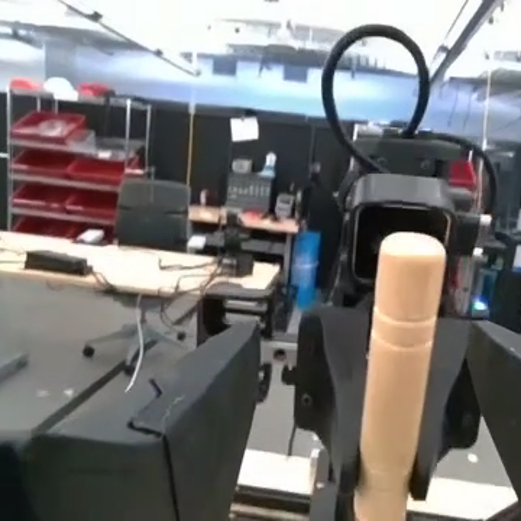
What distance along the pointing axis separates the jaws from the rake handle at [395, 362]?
Something like 0.010 m.

